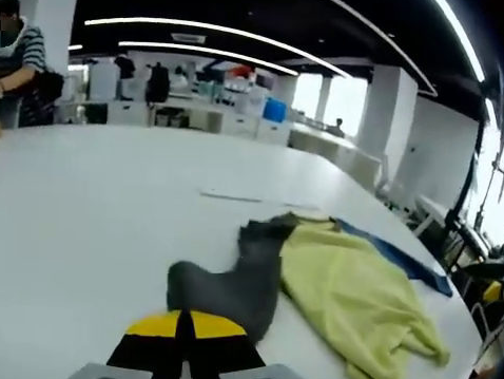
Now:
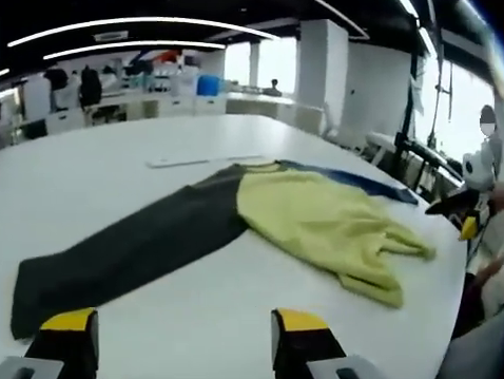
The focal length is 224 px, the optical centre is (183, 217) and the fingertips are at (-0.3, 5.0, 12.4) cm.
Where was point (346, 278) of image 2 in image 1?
[352, 367]
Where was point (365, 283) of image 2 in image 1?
[367, 378]
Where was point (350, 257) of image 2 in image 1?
[366, 345]
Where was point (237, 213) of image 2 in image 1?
[277, 269]
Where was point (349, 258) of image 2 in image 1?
[364, 346]
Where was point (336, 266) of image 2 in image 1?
[349, 352]
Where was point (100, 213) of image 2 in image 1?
[141, 234]
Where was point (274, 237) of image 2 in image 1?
[303, 303]
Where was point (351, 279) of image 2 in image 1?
[357, 370]
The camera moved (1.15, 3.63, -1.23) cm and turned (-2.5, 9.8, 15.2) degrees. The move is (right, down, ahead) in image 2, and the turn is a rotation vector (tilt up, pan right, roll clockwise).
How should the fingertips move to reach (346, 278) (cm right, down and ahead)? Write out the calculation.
Match in image 1: (352, 367)
Lens distortion: too large to triangulate
Estimated depth: about 19.4 cm
Right of the camera: about 18.1 cm
Down from the camera: about 6.7 cm
Offset = (right, down, depth) - fingertips = (18.1, 6.7, 19.4) - (-0.3, 5.0, 12.4) = (18.4, 1.7, 7.0) cm
If I closed now, would that point be between the fingertips? no
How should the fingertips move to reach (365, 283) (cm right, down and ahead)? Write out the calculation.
Match in image 1: (367, 378)
Lens distortion: too large to triangulate
Estimated depth: about 18.1 cm
Right of the camera: about 20.4 cm
Down from the camera: about 7.4 cm
Offset = (right, down, depth) - fingertips = (20.4, 7.4, 18.1) - (-0.3, 5.0, 12.4) = (20.7, 2.4, 5.7) cm
If I closed now, would that point be between the fingertips? no
